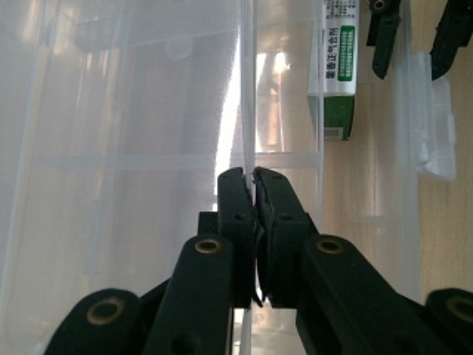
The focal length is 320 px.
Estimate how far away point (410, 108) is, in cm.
16.7
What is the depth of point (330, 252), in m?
0.071
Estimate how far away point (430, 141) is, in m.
0.166
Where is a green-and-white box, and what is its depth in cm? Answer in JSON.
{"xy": [339, 30], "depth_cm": 19.3}
